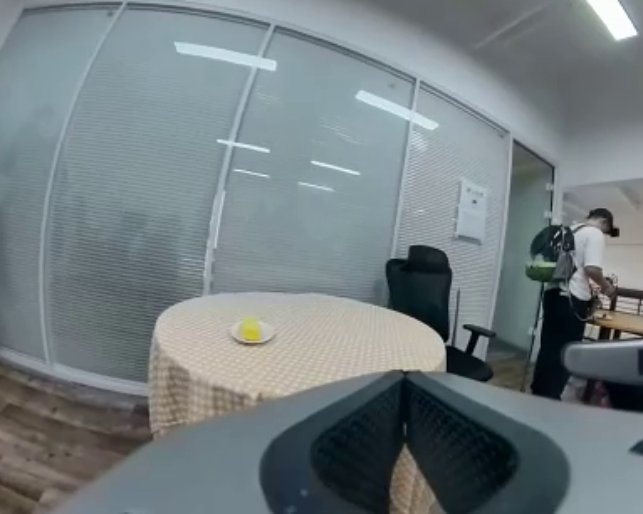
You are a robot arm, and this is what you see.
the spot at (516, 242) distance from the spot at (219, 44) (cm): 288
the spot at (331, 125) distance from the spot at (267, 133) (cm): 38
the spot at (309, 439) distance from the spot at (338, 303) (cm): 122
